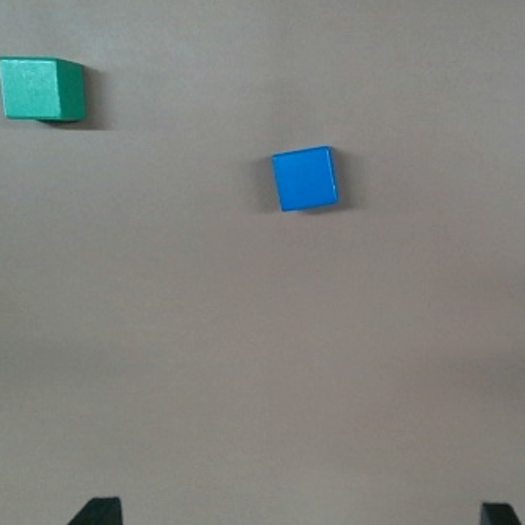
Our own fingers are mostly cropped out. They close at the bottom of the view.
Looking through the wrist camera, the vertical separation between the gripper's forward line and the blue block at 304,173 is 4.8 inches up.
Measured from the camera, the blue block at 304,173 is 20.5 inches away.
